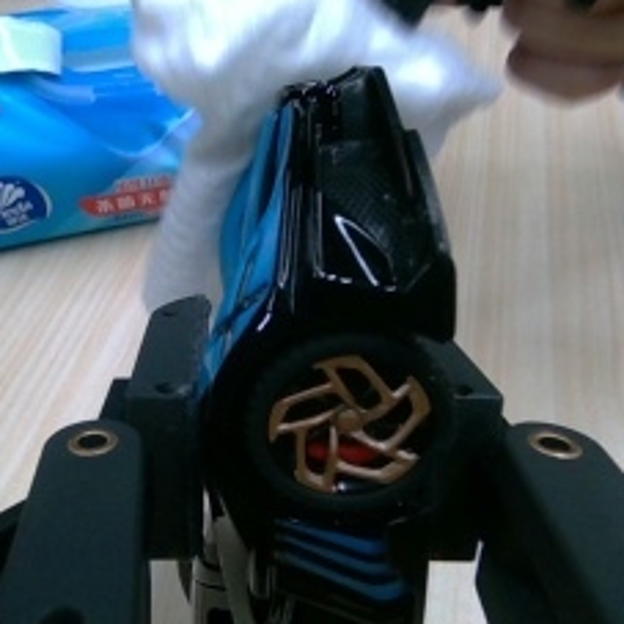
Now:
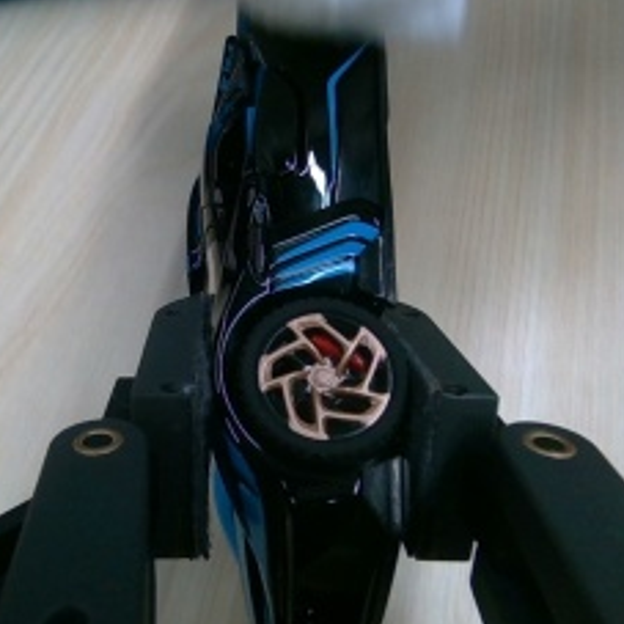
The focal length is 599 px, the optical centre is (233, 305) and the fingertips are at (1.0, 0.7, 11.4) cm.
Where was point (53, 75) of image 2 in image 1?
[89, 302]
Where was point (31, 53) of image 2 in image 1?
[73, 285]
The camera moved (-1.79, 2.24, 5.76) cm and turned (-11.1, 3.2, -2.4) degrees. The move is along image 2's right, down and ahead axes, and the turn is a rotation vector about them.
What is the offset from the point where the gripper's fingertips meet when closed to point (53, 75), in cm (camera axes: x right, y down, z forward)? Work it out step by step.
Same point in image 1: (89, 302)
Lens distortion: small
With the camera's turn undone = (89, 302) rotated by (11.1, -3.2, 2.4) degrees = (52, 176)
Parallax in y = 176 - 75 = 101 px
Pixels from centre = 176 - 305 = -129 px
Depth = (focal length * move down - pixels from centre * move ahead) / parallax = (599 * 2.24 - (-129) * 5.76) / 101 = (1341.76 - (-743.04)) / 101 = 2084.8 / 101 = 20.6 cm
Right of the camera = (x - centre x) * depth / focal length = (53 - 233) * 20.6 / 599 = -6.2 cm
Down from the camera = (y - centre y) * depth / focal length = (75 - 305) * 20.6 / 599 = -7.9 cm
Offset = (right, down, depth) - fingertips = (-6.2, -7.9, 20.6) - (1.0, 0.7, 11.4) = (-7.2, -8.6, 9.2) cm
Between the fingers? no
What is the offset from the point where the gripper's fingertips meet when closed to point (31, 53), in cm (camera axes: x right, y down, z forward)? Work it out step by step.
Same point in image 1: (73, 285)
Lens distortion: small
With the camera's turn undone = (73, 285) rotated by (11.1, -3.2, 2.4) degrees = (35, 157)
Parallax in y = 157 - 53 = 104 px
Pixels from centre = 157 - 305 = -148 px
Depth = (focal length * move down - pixels from centre * move ahead) / parallax = (599 * 2.24 - (-148) * 5.76) / 104 = (1341.76 - (-852.48)) / 104 = 2194.24 / 104 = 21.1 cm
Right of the camera = (x - centre x) * depth / focal length = (31 - 233) * 21.1 / 599 = -7.1 cm
Down from the camera = (y - centre y) * depth / focal length = (53 - 305) * 21.1 / 599 = -8.9 cm
Offset = (right, down, depth) - fingertips = (-7.1, -8.9, 21.1) - (1.0, 0.7, 11.4) = (-8.1, -9.6, 9.7) cm
Between the fingers? no
